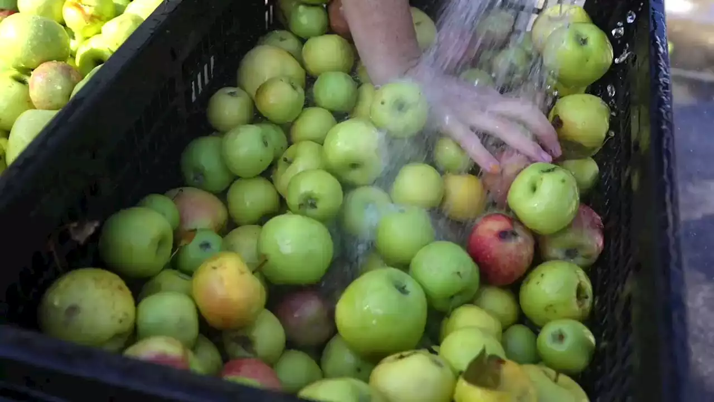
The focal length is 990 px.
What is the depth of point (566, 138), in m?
1.006
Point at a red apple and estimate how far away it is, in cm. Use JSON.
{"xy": [500, 248], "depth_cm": 88.8}
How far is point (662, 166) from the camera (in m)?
0.794
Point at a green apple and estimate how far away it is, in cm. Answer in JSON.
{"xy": [88, 309], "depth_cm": 75.3}
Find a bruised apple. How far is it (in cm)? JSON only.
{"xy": [227, 292], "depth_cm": 79.8}
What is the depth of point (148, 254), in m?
0.826
